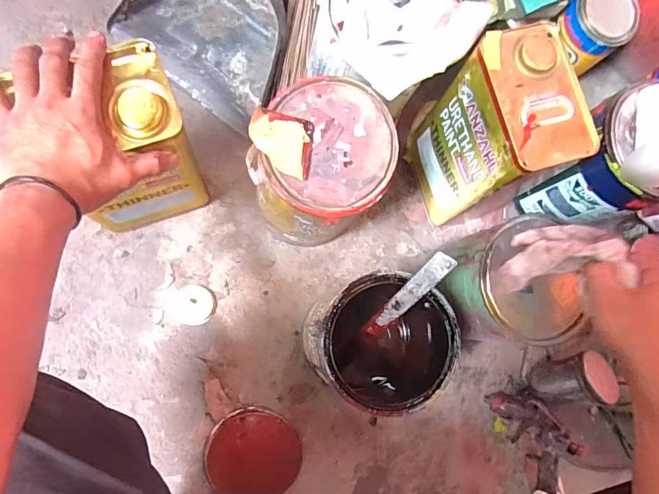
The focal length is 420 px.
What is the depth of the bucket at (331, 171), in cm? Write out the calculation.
Edges: (319, 76), (319, 245)
True size ≈ 23.2 cm
Size in pixels = 245 - 76 = 169 px
Distance = focal length · true size / size in pixels = 420 · 23.2 / 169 = 57.7 cm
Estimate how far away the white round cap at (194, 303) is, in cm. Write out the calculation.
Edges: (166, 305), (216, 305)
True size ≈ 7.9 cm
Size in pixels = 216 - 166 = 50 px
Distance = focal length · true size / size in pixels = 420 · 7.9 / 50 = 66.4 cm
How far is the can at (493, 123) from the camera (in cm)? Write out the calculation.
Edges: (410, 153), (577, 76)
True size ≈ 25.7 cm
Size in pixels = √((577 - 410)² + (153 - 76)²) = 184 px
Distance = focal length · true size / size in pixels = 420 · 25.7 / 184 = 58.7 cm
